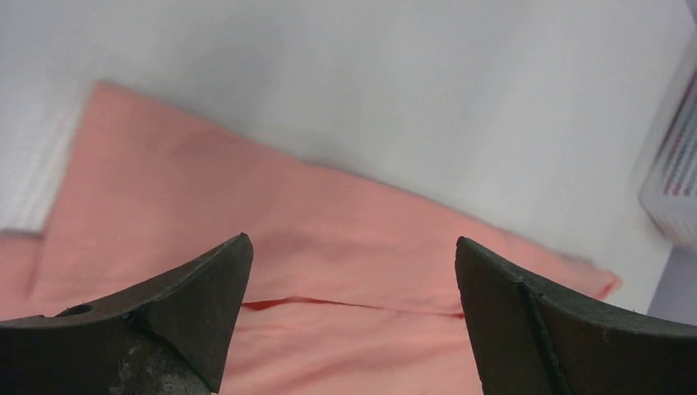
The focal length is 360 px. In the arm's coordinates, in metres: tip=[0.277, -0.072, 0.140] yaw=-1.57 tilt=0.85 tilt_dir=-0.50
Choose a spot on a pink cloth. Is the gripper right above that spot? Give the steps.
Pink cloth: at (164, 181)
Going straight down, the gripper lands at: (265, 196)
Offset right in the image ≈ -0.066 m
Offset up in the image ≈ 0.014 m
Image right, in the arm's axes = (cos(yaw), sin(yaw)) = (cos(-1.57), sin(-1.57)) = (0.001, -1.000)
Image up, in the arm's axes = (-sin(yaw), cos(yaw)) = (1.000, 0.001)
Move = offset right · image right + offset up · image up = -0.066 · (0.001, -1.000) + 0.014 · (1.000, 0.001) = (0.014, 0.066) m
New position = tip + move = (0.277, -0.072) + (0.014, 0.066) = (0.291, -0.006) m
Distance to move = √(0.014² + 0.066²) = 0.067 m
Lined up (within 0.02 m)? 0.067 ≥ 0.02, so no
